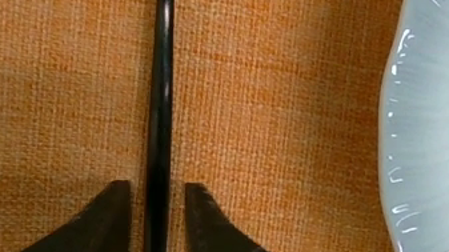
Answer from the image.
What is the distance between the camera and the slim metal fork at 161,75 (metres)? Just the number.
0.152

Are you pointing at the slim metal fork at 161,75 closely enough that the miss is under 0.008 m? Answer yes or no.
no

